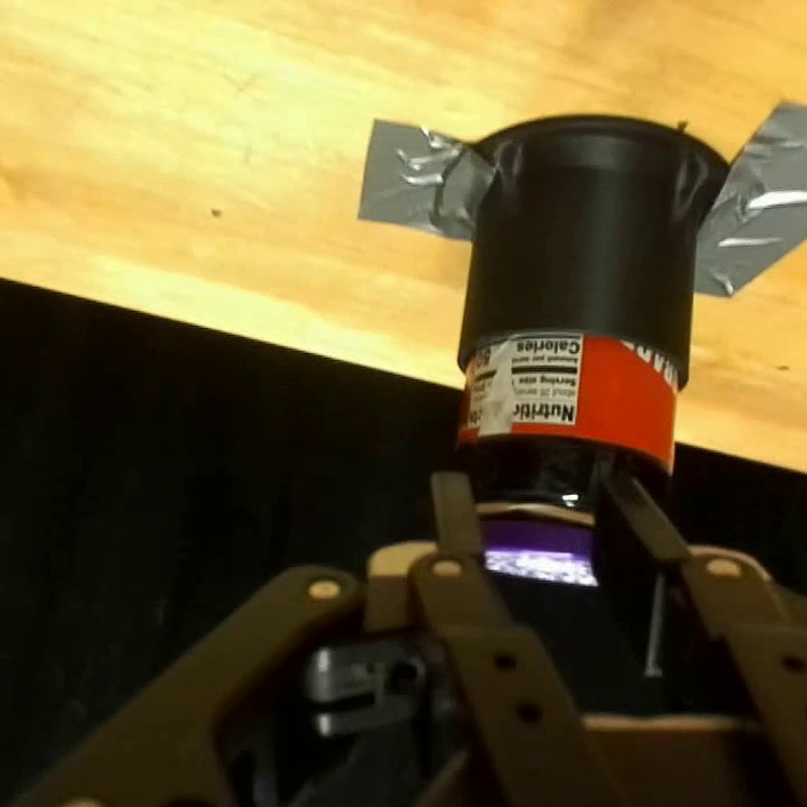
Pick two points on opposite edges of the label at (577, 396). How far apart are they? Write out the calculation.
Physical size ≈ 6.7 cm
Edges: (467, 381), (675, 410)
Apparent size = √((675 - 467)² + (410 - 381)²) = 210 px
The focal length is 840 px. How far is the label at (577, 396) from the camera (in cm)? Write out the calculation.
Distance = focal length × physical size / apparent size = 840 × 6.7 / 210 = 26.8 cm
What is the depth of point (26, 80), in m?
0.292
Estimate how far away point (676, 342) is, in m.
0.275
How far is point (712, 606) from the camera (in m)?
0.118
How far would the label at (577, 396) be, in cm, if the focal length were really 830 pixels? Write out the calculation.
Distance = focal length × physical size / apparent size = 830 × 6.7 / 210 = 26.5 cm
